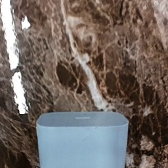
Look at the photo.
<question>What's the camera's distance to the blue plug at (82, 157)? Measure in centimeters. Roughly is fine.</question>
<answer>8cm from the camera.</answer>
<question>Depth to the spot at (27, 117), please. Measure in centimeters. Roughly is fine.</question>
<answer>Roughly 11cm.</answer>
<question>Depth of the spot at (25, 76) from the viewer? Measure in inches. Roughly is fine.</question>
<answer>It's 4in away.</answer>
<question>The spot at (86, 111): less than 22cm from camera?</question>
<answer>Yep.</answer>
